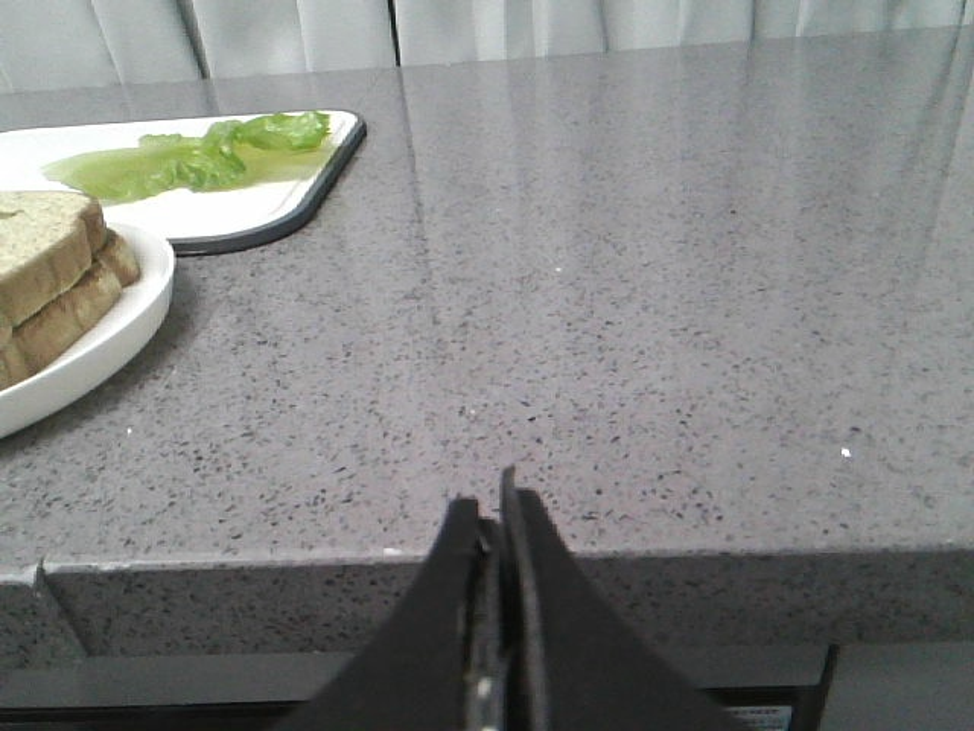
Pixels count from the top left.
the white plate at (x=137, y=316) fingertip range ... 21.0 centimetres
the thick bread at (x=52, y=229) fingertip range ... 27.0 centimetres
